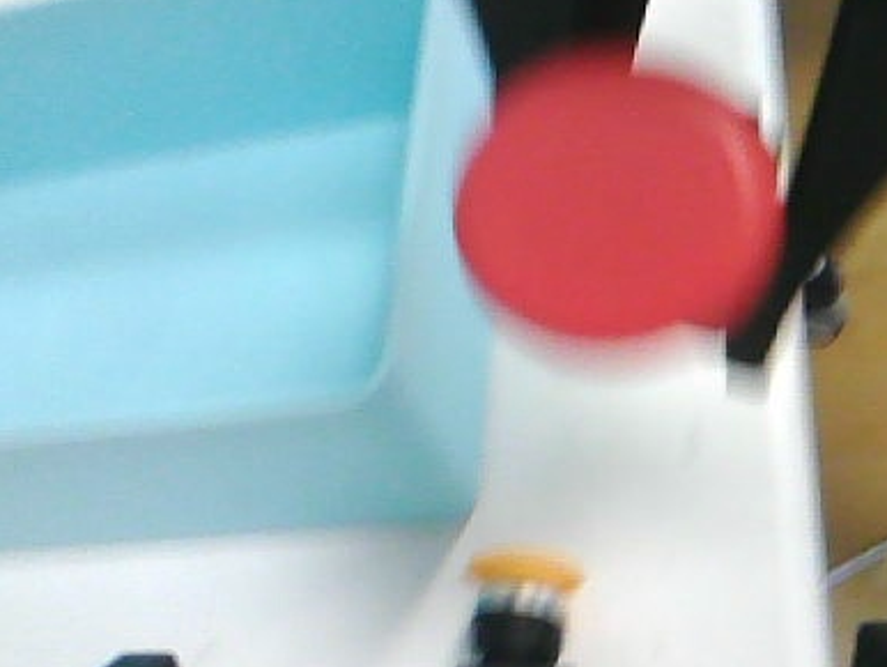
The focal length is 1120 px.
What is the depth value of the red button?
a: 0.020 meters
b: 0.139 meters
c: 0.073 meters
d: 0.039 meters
b
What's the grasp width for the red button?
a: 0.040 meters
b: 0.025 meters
a
